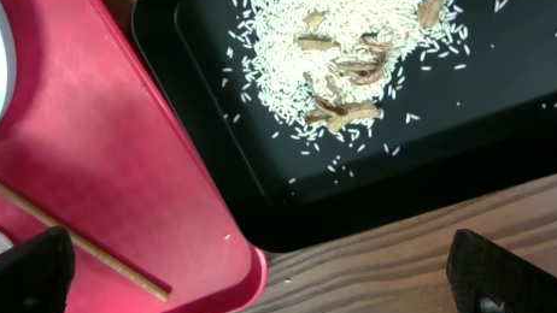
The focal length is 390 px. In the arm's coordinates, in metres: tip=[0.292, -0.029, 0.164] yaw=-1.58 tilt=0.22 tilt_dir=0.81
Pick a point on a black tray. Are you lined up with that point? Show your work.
Black tray: pixel (485, 145)
Where the gripper would land: (303, 87)
Error right in the image ≈ 0.116 m
Error up in the image ≈ -0.033 m
Image right, in the arm's axes = (cos(yaw), sin(yaw)) = (cos(-1.58), sin(-1.58)) = (-0.009, -1.000)
Image up, in the arm's axes = (-sin(yaw), cos(yaw)) = (1.000, -0.009)
Move = error right · image right + error up · image up = 0.116 · (-0.009, -1.000) + (-0.033) · (1.000, -0.009) = (-0.034, -0.116) m
New position = tip + move = (0.292, -0.029) + (-0.034, -0.116) = (0.258, -0.145) m
Distance to move = √((-0.034)² + (-0.116)²) = 0.121 m
Lined up (within 0.02 m)? 0.121 ≥ 0.02, so no
